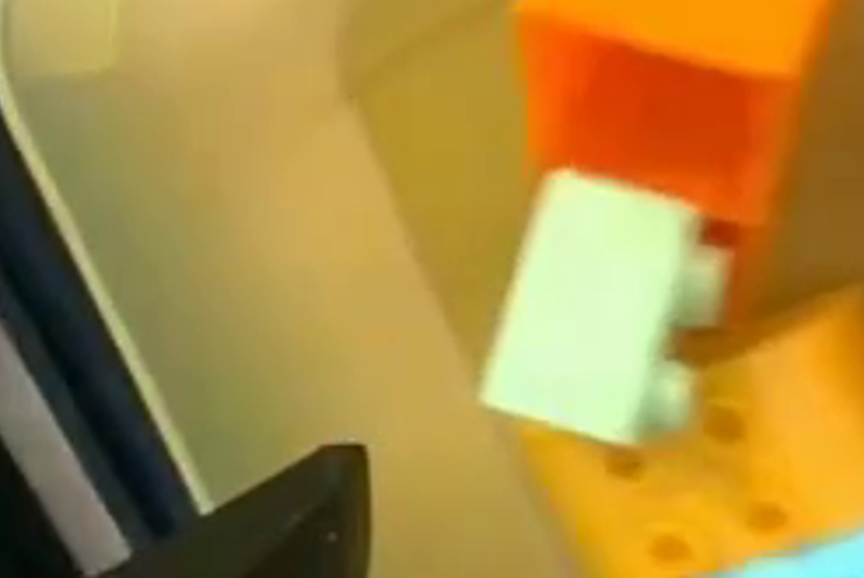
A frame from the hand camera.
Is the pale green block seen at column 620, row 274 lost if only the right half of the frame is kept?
no
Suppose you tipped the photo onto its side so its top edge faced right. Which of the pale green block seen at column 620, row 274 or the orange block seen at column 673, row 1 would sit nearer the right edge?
the orange block
